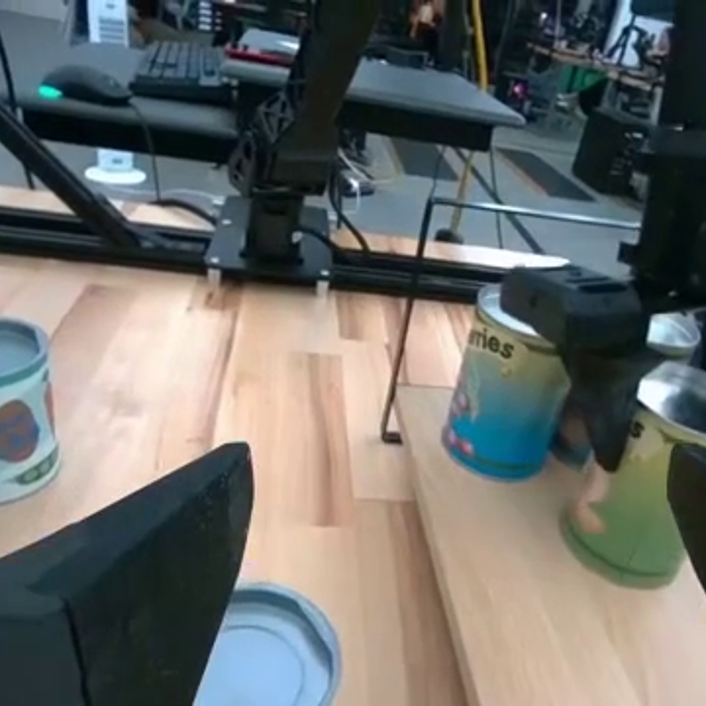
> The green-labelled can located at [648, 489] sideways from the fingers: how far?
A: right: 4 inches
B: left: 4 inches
A
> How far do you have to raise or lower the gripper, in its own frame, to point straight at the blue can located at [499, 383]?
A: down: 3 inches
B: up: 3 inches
A
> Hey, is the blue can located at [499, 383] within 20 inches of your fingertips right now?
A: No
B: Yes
B
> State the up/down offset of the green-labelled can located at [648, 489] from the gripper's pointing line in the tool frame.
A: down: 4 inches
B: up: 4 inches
A
